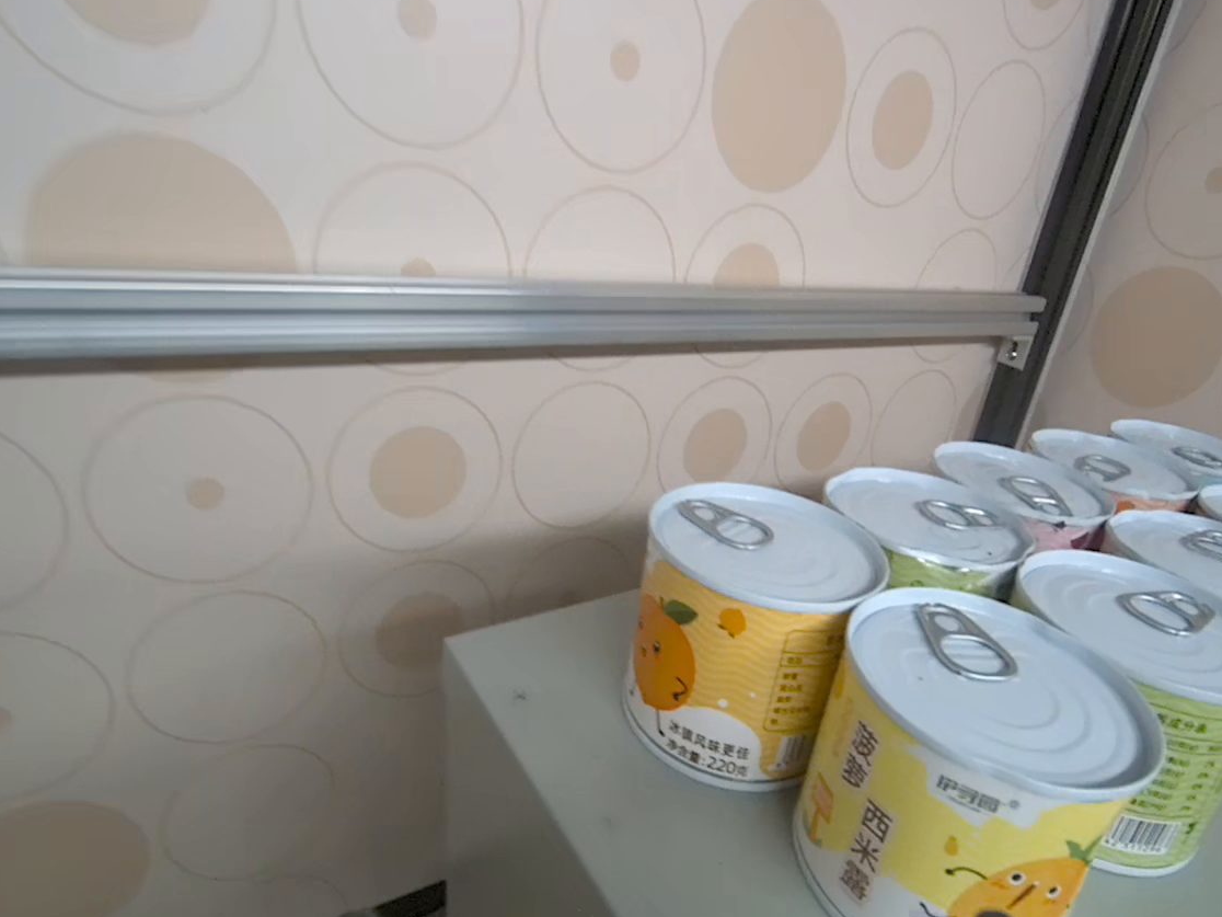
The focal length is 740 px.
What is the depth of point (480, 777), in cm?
25.4
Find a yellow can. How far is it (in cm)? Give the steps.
Pixel: (758, 565)
Opposite edges: (686, 773), (788, 493)
Apparent span = sqrt((788 - 686)^2 + (773 - 493)^2) = 298 px
Actual span: about 9.5 cm
Distance from the camera = focal length * actual span / apparent span = 740 * 9.5 / 298 = 23.6 cm
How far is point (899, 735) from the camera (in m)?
0.165
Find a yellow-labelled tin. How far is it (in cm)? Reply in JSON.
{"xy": [991, 743], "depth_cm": 16.1}
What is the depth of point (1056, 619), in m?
0.215
